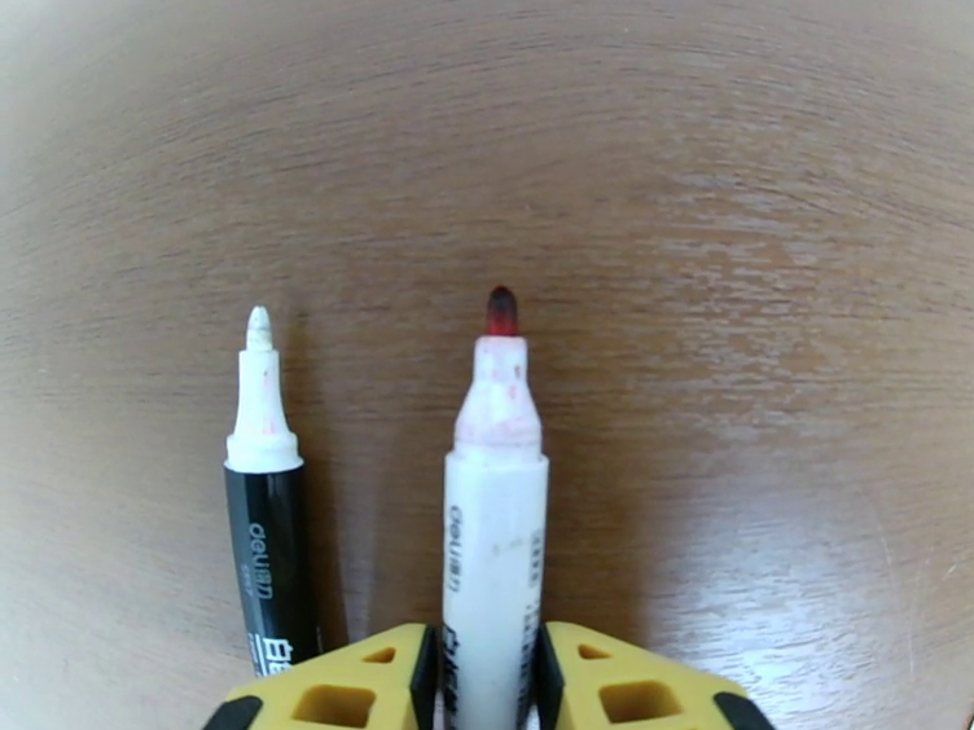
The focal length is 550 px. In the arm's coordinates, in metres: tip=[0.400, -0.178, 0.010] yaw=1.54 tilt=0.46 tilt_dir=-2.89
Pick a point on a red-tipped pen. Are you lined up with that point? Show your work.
Red-tipped pen: pixel (496, 515)
Spot straight below the gripper: (506, 637)
Error right in the picture ≈ -0.001 m
Error up in the picture ≈ 0.027 m
Picture right, in the arm's axes = (cos(yaw), sin(yaw)) = (cos(1.54), sin(1.54)) = (0.031, 1.000)
Picture up, in the arm's axes = (-sin(yaw), cos(yaw)) = (-1.000, 0.031)
Move = error right * picture right + error up * picture up = -0.001 * (0.031, 1.000) + 0.027 * (-1.000, 0.031) = (-0.027, 0.000) m
Target = tip + move = (0.400, -0.178) + (-0.027, 0.000) = (0.373, -0.178) m
Length of the move = sqrt((-0.027)^2 + 0.000^2) = 0.027 m
Lined up (within 0.02 m)? 0.027 >= 0.02, so no
